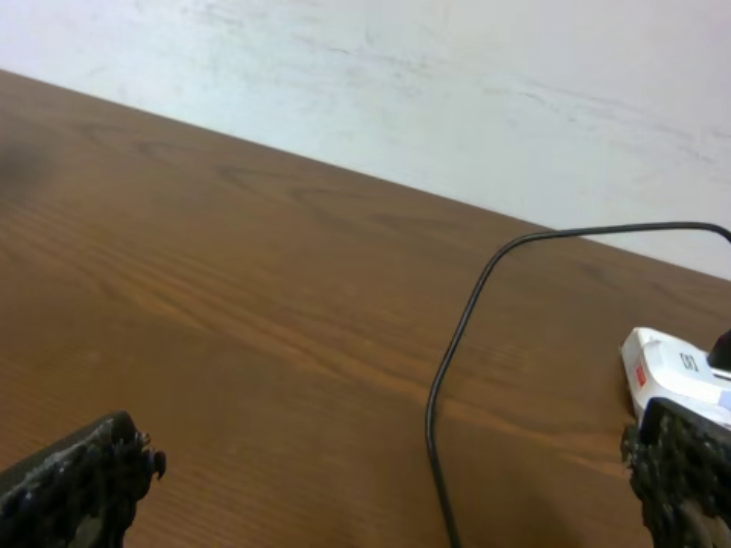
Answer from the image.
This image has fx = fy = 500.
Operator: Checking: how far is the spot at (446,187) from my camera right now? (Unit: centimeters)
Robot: 61.3 centimeters
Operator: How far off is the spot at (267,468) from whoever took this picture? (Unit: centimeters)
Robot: 27.0 centimeters
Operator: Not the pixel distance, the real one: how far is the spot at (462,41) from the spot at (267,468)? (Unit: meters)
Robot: 0.466 meters
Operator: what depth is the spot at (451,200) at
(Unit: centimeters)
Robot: 60.4 centimeters
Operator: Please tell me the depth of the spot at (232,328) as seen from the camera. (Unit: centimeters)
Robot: 35.8 centimeters
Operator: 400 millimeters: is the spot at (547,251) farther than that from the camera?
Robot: yes
